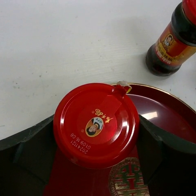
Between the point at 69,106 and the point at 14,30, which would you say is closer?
the point at 69,106

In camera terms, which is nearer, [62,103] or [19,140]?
[19,140]

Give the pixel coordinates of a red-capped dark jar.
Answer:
[95,122]

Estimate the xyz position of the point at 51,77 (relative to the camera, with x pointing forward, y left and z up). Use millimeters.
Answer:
(277, 80, 36)

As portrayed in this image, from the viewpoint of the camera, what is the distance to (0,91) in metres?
0.260

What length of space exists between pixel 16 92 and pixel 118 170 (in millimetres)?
204

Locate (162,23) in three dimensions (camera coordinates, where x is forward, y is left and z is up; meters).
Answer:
(0.341, -0.140, 0.161)

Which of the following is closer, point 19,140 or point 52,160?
point 19,140

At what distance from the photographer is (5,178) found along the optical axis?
6.8 cm

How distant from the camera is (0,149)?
70 mm

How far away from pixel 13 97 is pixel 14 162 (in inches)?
8.31

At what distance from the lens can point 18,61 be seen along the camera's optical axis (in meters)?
0.280

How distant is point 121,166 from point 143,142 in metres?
0.144

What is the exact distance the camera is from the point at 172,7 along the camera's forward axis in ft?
1.178

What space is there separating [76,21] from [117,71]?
13.2 centimetres

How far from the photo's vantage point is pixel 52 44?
297 mm

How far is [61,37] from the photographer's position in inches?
11.96

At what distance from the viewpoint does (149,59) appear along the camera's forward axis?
28.5cm
